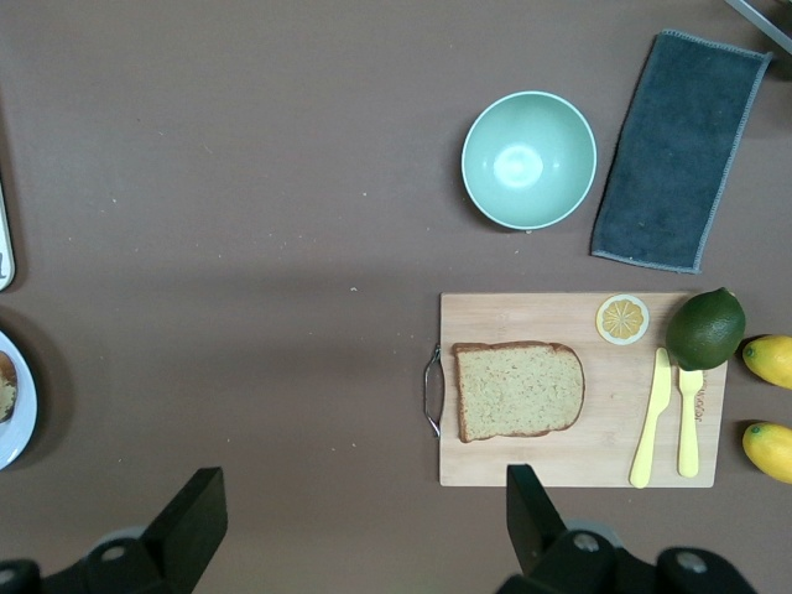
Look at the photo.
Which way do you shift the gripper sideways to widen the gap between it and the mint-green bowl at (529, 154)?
left
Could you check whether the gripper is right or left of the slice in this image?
left
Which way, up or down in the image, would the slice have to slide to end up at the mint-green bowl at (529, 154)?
up
